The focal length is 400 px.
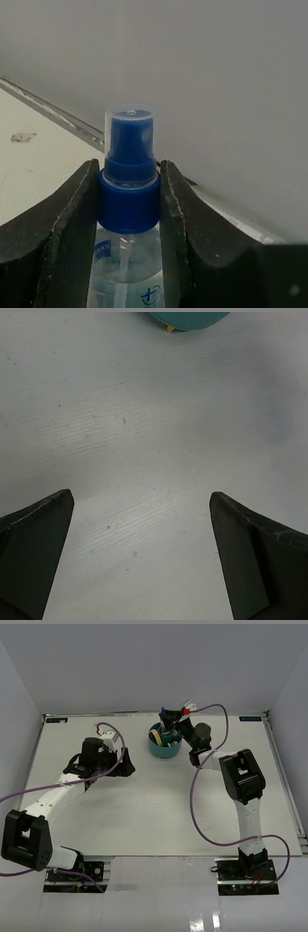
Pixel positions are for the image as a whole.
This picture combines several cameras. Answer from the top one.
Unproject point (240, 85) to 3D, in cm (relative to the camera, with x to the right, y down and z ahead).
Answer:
(8.4, -6.6, 38.7)

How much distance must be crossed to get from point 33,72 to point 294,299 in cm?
63.6

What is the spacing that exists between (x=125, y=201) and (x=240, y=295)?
0.296ft

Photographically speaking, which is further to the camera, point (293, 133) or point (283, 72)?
point (293, 133)

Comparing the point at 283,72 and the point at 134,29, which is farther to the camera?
the point at 134,29

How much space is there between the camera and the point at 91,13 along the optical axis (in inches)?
18.69

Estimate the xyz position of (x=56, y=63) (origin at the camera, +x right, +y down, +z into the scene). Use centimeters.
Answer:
(-14.0, -13.1, 57.0)

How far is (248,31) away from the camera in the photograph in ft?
1.159

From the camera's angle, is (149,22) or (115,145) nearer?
(115,145)

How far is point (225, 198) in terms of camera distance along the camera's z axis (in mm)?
473

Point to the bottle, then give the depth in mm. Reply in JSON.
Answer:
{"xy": [128, 144], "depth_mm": 126}

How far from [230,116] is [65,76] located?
0.270m

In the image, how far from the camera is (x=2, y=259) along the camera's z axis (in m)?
0.059

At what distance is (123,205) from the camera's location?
13.0 cm

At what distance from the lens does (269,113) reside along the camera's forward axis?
1.249ft

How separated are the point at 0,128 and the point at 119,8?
230mm

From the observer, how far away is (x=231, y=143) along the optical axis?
1.408 ft

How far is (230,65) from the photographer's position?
15.08 inches
